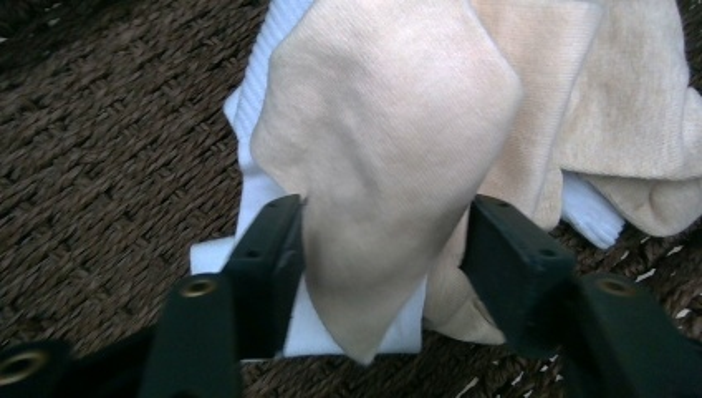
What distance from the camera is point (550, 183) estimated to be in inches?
5.62

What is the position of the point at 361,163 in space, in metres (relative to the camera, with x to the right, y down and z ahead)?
(0.003, -0.009, 0.089)

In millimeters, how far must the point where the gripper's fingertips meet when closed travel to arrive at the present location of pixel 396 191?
29

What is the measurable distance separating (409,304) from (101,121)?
0.15m

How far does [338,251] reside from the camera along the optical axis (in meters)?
0.09

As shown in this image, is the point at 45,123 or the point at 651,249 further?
the point at 651,249

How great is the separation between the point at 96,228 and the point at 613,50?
225mm

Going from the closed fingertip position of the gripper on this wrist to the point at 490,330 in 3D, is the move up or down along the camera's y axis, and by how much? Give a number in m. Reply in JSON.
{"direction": "down", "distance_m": 0.049}

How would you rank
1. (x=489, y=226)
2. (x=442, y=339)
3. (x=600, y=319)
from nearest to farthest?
1. (x=600, y=319)
2. (x=489, y=226)
3. (x=442, y=339)

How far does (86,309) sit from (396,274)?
0.13 meters

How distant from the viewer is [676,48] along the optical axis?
0.14 meters

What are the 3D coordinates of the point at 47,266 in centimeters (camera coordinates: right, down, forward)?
(-12.3, 2.7, 14.4)

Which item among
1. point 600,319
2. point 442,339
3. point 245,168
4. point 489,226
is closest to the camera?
point 600,319

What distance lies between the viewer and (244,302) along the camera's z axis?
0.07m

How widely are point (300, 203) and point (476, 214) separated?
4.4 centimetres

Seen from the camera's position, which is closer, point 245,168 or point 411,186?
point 411,186

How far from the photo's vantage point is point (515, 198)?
10.9cm

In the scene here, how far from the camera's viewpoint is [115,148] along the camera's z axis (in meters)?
0.15

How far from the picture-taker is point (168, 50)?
0.15 meters

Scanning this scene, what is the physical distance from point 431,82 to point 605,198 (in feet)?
0.41

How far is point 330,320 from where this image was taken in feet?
0.32

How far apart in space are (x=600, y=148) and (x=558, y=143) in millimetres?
16

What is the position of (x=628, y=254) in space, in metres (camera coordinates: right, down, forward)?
(0.135, 0.027, 0.174)

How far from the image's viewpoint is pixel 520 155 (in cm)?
10.8

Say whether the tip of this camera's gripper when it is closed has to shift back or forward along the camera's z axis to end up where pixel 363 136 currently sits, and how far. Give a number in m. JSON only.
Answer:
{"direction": "back", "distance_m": 0.027}

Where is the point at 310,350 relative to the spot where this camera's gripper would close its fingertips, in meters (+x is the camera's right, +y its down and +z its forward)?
(-0.026, 0.053, 0.030)

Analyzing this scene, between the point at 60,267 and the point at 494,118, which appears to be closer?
the point at 494,118
